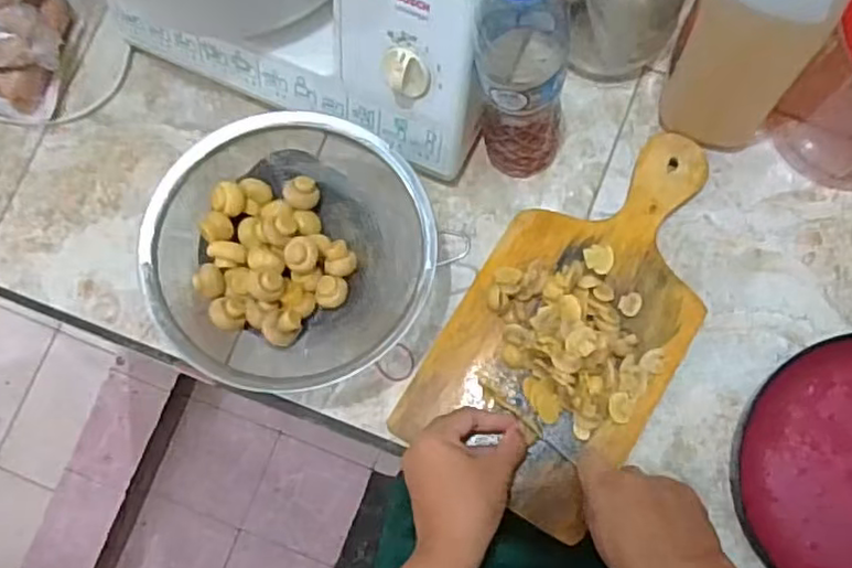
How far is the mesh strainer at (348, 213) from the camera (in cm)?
57.1
